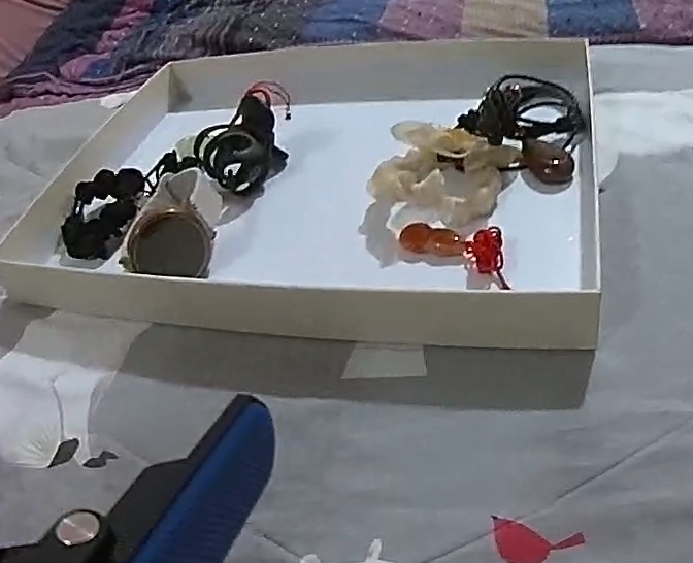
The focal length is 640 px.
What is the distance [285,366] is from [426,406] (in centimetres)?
6.8

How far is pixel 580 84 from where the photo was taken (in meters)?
0.384

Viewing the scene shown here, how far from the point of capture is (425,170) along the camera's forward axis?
0.345m

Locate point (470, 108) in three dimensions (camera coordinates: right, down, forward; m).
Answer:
(0.081, -0.115, 0.405)

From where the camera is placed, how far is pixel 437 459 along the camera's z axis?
0.228 metres

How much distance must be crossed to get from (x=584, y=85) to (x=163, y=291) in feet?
0.943

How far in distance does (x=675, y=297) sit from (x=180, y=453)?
0.225 meters

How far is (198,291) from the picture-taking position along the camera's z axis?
282 mm

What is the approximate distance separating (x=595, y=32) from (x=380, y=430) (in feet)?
3.247

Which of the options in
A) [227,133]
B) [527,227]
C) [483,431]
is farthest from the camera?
[227,133]

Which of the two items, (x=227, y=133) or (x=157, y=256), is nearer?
(x=157, y=256)

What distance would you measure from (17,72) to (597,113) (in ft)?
5.287

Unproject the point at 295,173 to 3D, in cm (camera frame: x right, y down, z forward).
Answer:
(-3.3, -6.5, 38.9)

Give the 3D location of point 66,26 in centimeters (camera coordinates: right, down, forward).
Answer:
(-84.0, -67.0, 158.5)

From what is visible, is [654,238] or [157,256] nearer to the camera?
[654,238]

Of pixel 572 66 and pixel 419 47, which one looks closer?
pixel 572 66

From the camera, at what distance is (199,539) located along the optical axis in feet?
0.301

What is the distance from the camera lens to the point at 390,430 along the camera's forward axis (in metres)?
0.243

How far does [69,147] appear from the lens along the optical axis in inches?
19.41

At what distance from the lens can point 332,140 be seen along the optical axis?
411mm

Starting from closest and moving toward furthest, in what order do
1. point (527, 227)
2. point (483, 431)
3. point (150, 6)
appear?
1. point (483, 431)
2. point (527, 227)
3. point (150, 6)

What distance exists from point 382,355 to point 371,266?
5.8 centimetres

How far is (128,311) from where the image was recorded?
1.035ft
